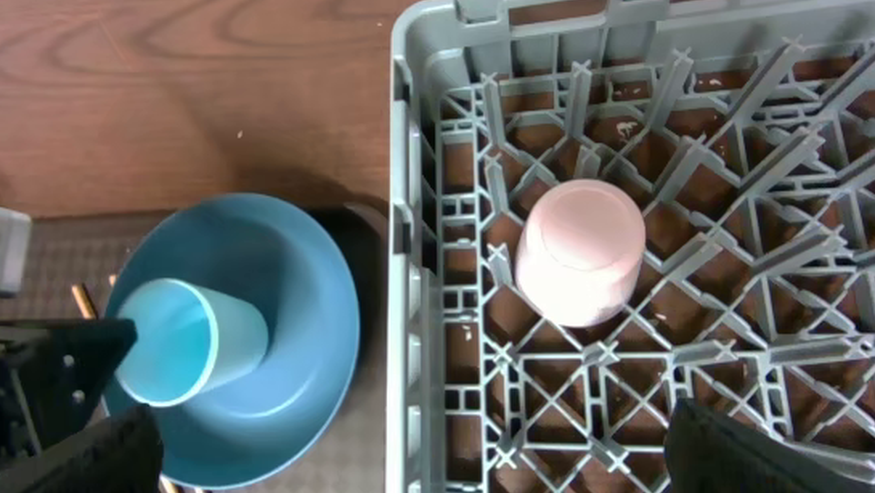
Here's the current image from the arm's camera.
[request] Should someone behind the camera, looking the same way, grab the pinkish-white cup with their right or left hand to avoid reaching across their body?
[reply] right
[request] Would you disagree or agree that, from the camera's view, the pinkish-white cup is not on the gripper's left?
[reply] agree
